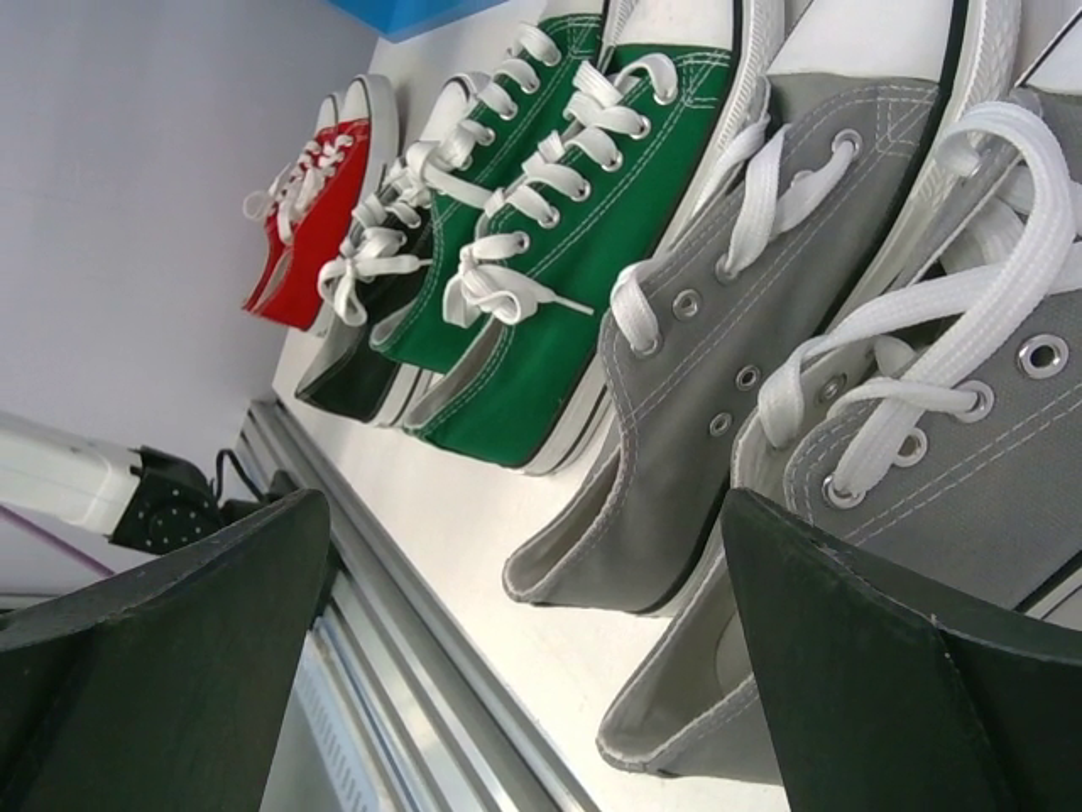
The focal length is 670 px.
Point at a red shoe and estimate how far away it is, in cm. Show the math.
Pixel: (347, 173)
Edges: (276, 320), (390, 83)
Span in pixels = √((390 − 276)² + (320 − 83)²) = 263 px
Physical span ≈ 24.1 cm
Depth = focal length × physical span ÷ span in pixels = 670 × 24.1 ÷ 263 = 61.4 cm
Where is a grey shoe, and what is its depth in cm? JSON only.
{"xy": [971, 508], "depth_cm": 14.5}
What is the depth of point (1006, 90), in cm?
18.9
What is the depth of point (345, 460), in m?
0.566
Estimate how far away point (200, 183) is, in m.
0.734
